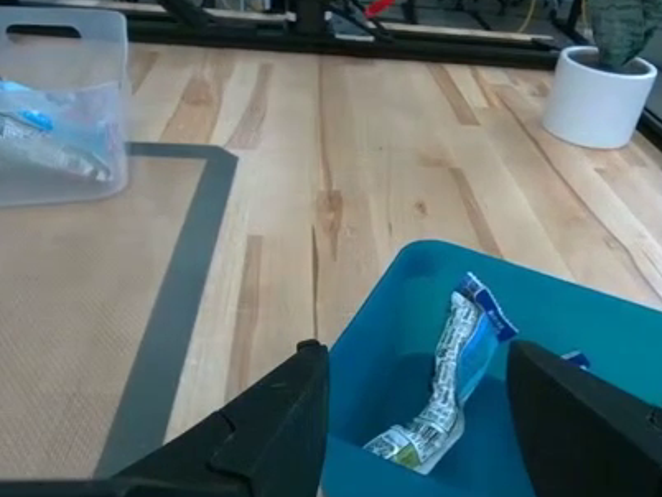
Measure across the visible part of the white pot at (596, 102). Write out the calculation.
Real span ≈ 8.9 cm
Edges: (553, 87), (642, 110)
Span in the image = √((642 − 553)² + (110 − 87)²) = 92 px
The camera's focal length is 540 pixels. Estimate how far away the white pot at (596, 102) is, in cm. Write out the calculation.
Depth = focal length × real span ÷ span in the image = 540 × 8.9 ÷ 92 = 52.2 cm
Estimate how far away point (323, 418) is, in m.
0.096
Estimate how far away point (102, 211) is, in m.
0.371
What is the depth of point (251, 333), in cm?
29.5
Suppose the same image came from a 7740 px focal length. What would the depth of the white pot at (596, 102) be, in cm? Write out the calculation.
Depth = focal length × real span ÷ span in the image = 7740 × 8.9 ÷ 92 = 748.8 cm
